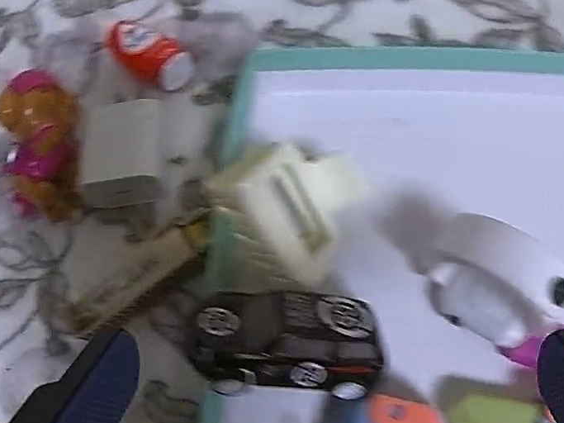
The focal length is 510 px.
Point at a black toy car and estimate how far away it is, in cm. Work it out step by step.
Position in the image: (248, 339)
Endpoints: (189, 340), (380, 347)
Apparent size = sqrt((380 - 189)**2 + (347 - 340)**2) = 191 px
Real size ~ 6.5 cm
Depth = focal length * real size / apparent size = 510 * 6.5 / 191 = 17.4 cm
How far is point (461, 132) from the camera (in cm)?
23.8
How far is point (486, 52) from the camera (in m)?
0.224
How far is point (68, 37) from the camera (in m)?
0.280
